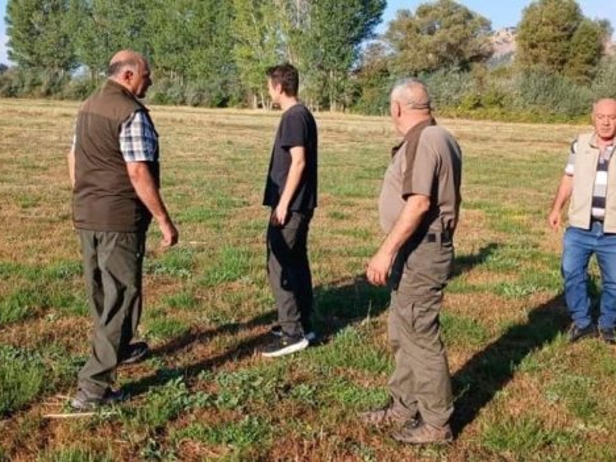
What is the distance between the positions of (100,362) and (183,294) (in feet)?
9.46

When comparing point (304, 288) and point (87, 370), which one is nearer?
point (87, 370)

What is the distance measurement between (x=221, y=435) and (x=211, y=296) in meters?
3.24

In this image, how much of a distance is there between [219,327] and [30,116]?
128 ft

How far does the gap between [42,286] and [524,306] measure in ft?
15.9

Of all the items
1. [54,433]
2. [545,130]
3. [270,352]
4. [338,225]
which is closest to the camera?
[54,433]

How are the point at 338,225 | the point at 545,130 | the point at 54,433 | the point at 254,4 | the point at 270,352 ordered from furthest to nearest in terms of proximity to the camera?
the point at 254,4 > the point at 545,130 > the point at 338,225 > the point at 270,352 > the point at 54,433

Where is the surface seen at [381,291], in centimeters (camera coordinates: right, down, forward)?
(75, 63, 818)

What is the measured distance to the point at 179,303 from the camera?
7.40 meters

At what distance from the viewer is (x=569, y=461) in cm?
455

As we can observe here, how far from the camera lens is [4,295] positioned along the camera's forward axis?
23.9 feet

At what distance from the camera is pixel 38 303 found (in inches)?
279

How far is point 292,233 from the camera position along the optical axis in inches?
240

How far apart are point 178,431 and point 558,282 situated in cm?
573

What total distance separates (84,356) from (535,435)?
322cm

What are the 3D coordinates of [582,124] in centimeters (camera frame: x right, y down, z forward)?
(1837, -716, 5391)

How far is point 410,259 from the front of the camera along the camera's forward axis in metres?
4.51

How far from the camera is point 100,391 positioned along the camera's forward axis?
4.84 m

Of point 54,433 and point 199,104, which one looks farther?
point 199,104

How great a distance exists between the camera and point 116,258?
4.75 m

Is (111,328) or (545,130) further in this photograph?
(545,130)

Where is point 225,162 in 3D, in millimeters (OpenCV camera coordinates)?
(-2357, -1960, 22348)

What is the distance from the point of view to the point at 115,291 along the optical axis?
479 cm
